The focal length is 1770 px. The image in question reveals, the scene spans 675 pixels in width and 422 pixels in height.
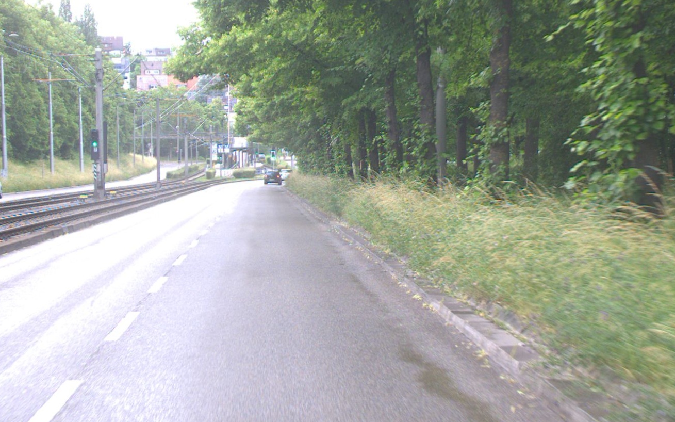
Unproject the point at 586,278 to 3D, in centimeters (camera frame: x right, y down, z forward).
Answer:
(172, 46, 1228)

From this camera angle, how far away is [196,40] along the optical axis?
53.1 metres

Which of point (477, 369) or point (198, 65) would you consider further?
point (198, 65)

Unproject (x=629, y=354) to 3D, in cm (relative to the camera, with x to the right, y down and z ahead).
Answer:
(183, 89, 1112)

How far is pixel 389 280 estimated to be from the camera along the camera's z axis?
2399 cm

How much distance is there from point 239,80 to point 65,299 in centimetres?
3403

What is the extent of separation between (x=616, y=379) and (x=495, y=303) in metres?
6.14

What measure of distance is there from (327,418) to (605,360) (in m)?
1.81

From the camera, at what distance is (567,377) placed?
11498mm

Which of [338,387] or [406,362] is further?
[406,362]

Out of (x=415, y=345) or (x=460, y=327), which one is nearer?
(x=415, y=345)

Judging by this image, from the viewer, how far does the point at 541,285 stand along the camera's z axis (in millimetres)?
13942

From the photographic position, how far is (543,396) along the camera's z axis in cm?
1136

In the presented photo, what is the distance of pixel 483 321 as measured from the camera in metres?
16.4

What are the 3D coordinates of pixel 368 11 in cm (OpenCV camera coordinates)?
(72, -455, 4040)

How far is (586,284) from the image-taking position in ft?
40.5

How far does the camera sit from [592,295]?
1123cm

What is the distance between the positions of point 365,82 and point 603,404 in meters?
42.4

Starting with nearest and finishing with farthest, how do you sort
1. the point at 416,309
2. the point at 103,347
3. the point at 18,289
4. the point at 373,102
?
1. the point at 103,347
2. the point at 416,309
3. the point at 18,289
4. the point at 373,102

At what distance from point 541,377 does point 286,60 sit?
47442mm

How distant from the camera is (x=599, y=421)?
10184 millimetres

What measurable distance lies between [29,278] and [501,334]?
33.6 ft

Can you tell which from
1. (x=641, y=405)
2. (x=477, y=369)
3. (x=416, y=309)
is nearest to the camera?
(x=641, y=405)
